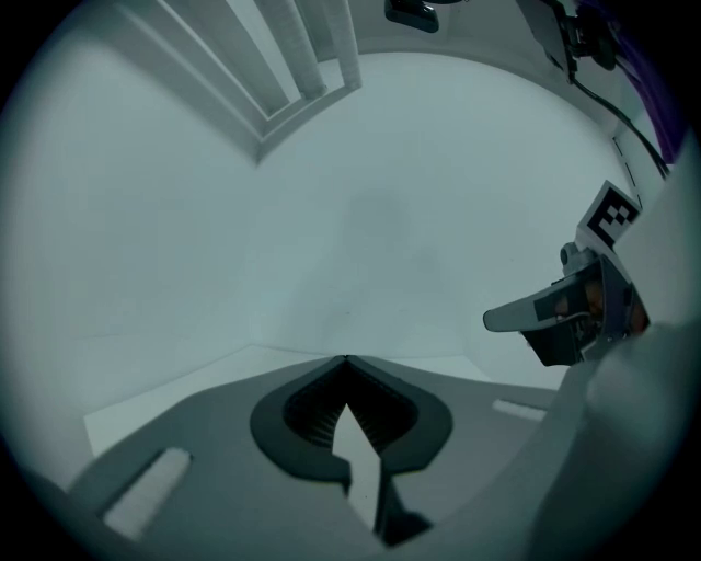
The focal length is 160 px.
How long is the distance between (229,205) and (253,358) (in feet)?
1.81

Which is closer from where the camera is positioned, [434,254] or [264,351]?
[434,254]

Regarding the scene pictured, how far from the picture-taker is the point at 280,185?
555 millimetres

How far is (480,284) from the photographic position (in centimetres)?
46.3

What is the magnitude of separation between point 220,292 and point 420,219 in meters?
0.69

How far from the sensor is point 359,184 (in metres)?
0.51

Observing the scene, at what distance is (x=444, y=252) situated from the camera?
48.3 centimetres

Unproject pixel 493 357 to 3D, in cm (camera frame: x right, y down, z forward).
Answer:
(51.6, 28.3, 45.2)

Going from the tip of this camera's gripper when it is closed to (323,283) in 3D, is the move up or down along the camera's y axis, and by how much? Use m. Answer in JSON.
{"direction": "up", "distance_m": 0.040}

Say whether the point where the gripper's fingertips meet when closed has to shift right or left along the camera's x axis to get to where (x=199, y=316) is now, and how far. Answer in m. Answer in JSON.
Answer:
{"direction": "left", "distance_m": 0.445}

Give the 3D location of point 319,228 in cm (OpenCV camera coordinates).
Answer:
(-10.5, -17.3, 54.1)

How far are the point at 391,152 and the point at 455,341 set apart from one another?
27.09 inches

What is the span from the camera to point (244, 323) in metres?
0.58

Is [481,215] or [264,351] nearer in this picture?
[481,215]

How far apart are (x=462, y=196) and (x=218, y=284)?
33.76 inches

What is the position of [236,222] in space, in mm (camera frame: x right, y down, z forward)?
(-415, -205, 514)

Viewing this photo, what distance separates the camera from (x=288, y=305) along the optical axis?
0.57 m

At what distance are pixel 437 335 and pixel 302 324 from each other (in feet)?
1.52

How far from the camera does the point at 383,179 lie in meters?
0.50

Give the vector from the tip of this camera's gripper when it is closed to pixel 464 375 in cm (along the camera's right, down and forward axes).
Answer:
(31.3, 21.6, 26.0)

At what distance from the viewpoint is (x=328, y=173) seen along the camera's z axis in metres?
0.53

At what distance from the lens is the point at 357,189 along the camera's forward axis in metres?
0.52

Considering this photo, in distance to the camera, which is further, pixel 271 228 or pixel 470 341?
pixel 271 228

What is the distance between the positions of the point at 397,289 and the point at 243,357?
0.60 meters

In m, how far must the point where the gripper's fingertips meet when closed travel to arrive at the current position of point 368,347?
0.46
